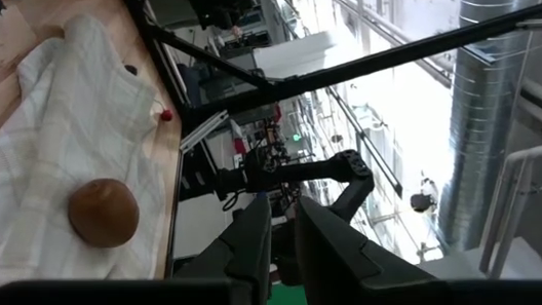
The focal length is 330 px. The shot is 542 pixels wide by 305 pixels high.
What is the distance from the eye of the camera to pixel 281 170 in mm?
872

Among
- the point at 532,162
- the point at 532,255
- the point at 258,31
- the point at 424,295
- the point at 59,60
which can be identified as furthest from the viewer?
the point at 258,31

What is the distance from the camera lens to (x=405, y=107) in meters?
3.90

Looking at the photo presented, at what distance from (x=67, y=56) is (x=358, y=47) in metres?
4.41

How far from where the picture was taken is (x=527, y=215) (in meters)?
2.81

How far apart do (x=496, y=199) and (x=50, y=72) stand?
2926 mm

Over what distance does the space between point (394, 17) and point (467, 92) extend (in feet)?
5.03

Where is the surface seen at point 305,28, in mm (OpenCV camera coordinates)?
(473, -1728, 4663)

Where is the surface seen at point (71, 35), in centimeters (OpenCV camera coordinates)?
(-21.4, -12.6, 34.7)

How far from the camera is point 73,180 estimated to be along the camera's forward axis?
0.882ft

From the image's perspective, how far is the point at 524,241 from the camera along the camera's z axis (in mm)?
2983

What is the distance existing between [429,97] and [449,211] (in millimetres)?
1176

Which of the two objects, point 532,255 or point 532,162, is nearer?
point 532,162

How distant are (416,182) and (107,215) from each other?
4276mm

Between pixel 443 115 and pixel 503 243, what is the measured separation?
4.226ft

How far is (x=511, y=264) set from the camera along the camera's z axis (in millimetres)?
2955

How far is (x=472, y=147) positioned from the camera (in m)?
2.77

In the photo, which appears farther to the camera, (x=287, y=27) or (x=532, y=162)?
(x=287, y=27)

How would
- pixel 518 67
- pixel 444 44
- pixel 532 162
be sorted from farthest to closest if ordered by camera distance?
pixel 518 67 → pixel 532 162 → pixel 444 44

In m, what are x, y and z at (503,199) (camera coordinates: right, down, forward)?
(1.678, 0.342, 2.450)

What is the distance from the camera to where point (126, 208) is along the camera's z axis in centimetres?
27.9

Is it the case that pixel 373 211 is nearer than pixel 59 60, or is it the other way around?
pixel 59 60

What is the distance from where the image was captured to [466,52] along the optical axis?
2.34 m
